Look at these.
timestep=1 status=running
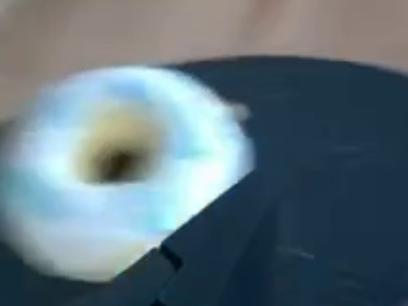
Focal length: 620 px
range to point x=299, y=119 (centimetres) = 24.2
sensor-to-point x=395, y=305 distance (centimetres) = 20.5
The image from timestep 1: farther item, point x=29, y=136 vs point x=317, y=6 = point x=317, y=6
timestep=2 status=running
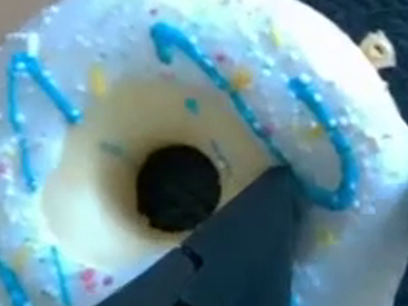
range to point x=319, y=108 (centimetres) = 9.1
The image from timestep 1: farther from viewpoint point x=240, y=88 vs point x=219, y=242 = point x=240, y=88
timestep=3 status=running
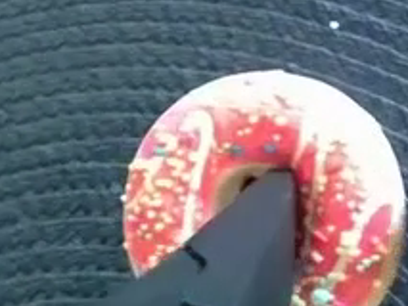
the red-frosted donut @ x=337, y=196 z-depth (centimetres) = 9.9
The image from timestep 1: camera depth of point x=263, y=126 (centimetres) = 24.3
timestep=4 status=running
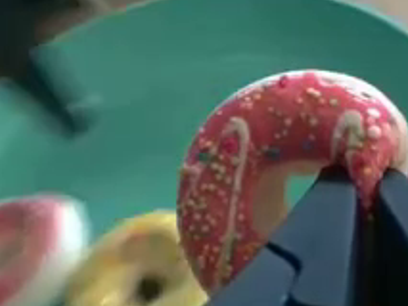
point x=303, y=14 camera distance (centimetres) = 24.1
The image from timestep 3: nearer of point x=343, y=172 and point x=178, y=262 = point x=178, y=262
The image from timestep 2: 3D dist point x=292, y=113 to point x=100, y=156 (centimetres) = 3.7
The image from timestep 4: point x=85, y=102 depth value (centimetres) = 25.7
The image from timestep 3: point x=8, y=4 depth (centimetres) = 13.7
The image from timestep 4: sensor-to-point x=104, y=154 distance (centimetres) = 24.6
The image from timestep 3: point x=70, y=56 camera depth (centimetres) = 13.1
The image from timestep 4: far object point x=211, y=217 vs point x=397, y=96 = point x=397, y=96
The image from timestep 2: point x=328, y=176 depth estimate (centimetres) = 9.3
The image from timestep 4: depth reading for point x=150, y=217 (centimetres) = 20.0
